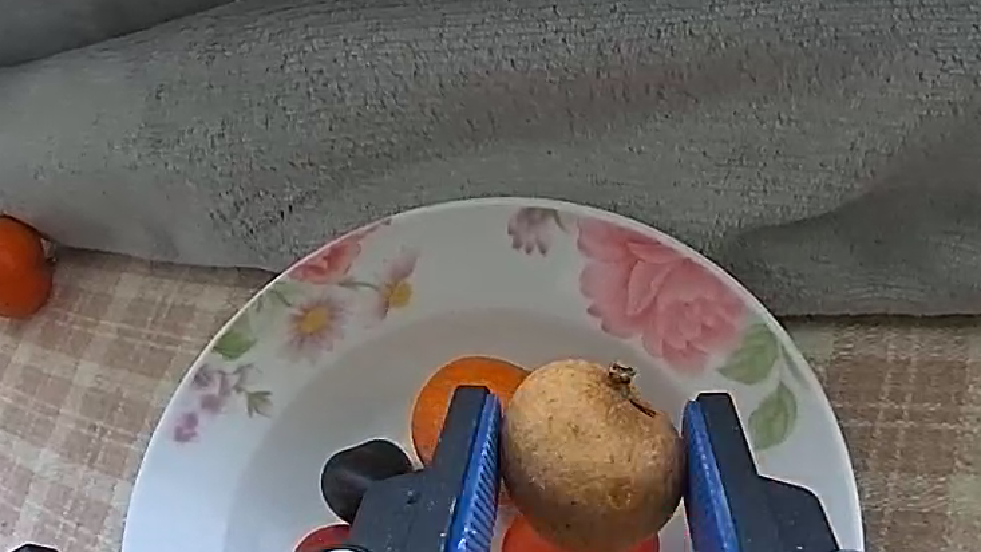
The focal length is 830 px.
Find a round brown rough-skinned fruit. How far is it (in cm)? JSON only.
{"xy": [588, 457], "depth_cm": 11.1}
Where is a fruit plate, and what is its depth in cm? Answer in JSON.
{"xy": [320, 366], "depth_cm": 21.2}
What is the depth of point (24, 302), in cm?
27.9
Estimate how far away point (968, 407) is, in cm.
17.9
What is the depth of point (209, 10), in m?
0.239
